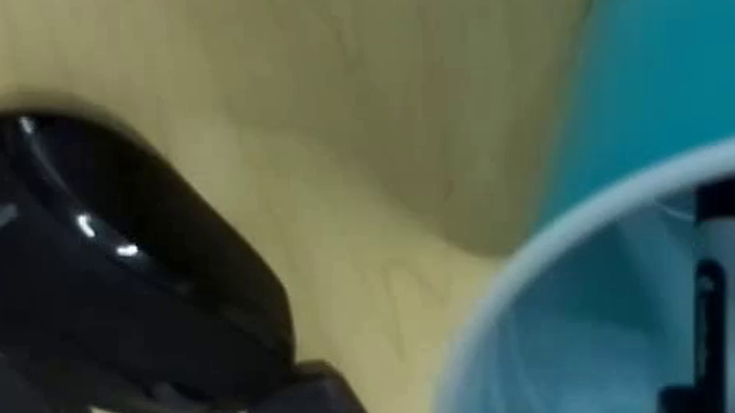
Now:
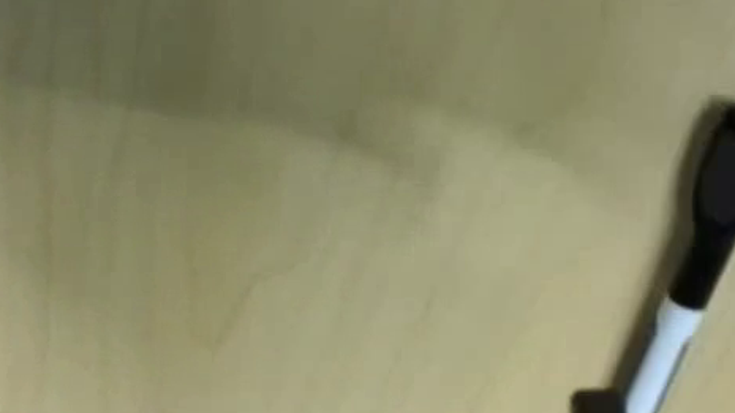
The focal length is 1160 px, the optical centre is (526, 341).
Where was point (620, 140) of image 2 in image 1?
out of view
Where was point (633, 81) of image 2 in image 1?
out of view
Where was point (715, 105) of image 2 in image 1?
out of view
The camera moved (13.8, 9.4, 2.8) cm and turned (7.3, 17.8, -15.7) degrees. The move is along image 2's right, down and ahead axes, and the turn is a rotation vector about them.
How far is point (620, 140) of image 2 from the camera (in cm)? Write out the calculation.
Match in image 1: out of view, so can't triangulate
Estimated depth ≈ 26.6 cm
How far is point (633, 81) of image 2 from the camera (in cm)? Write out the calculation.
Match in image 1: out of view, so can't triangulate
Estimated depth ≈ 25.8 cm
